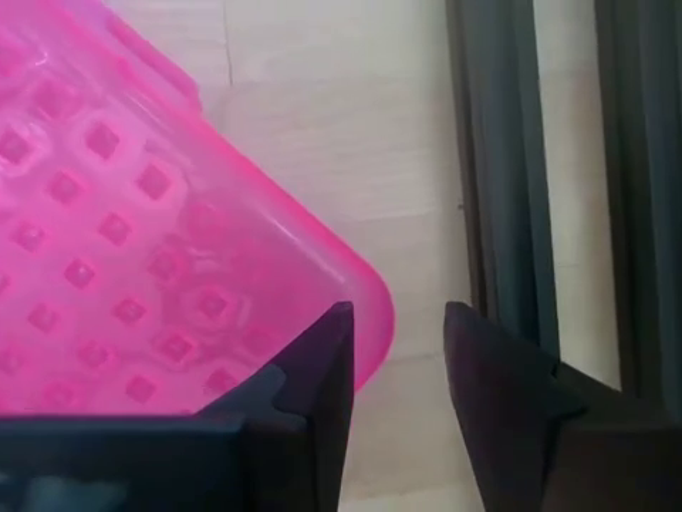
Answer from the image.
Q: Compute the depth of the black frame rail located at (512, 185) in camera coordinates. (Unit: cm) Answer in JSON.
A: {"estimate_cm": 13.9}
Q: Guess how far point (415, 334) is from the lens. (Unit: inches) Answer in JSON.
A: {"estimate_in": 5.9}
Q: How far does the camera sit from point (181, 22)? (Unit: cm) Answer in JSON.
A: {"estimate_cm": 14.0}
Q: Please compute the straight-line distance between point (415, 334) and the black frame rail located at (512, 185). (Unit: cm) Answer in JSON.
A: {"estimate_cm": 5.6}
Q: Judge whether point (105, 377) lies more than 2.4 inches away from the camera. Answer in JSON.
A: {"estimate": true}
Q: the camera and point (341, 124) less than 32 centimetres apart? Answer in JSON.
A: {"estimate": true}
